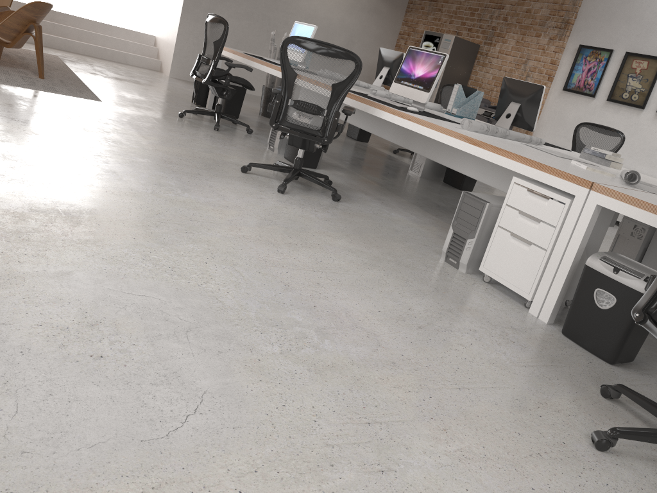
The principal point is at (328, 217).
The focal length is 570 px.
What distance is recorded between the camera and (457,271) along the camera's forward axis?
11.3ft

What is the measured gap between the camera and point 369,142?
318 inches

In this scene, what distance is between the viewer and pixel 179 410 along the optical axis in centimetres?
156

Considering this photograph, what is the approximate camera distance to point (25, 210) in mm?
2555

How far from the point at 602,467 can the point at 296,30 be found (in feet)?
17.9

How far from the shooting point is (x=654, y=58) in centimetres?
713

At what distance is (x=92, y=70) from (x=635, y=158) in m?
7.09

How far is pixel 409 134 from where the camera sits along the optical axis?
5263 mm

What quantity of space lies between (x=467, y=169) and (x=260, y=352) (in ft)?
10.3

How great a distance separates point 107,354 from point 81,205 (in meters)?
1.32

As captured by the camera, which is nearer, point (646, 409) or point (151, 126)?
point (646, 409)

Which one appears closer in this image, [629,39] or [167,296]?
[167,296]

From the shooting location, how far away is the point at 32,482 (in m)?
1.21

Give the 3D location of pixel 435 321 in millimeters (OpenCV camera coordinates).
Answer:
(492, 480, 2618)

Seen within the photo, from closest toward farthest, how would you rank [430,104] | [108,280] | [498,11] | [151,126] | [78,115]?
[108,280] < [78,115] < [151,126] < [430,104] < [498,11]

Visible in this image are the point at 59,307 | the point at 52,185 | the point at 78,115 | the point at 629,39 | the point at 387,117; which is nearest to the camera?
the point at 59,307

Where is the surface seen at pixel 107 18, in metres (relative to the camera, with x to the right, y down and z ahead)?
(-4.32, -3.88, 11.10)

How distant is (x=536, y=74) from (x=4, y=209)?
25.6 feet

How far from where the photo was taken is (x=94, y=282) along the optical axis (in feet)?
6.91

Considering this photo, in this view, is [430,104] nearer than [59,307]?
No

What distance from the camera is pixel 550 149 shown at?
447 centimetres

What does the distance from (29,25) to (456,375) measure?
5507mm

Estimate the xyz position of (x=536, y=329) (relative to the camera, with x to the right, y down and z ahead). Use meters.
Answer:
(1.05, 0.57, 2.87)
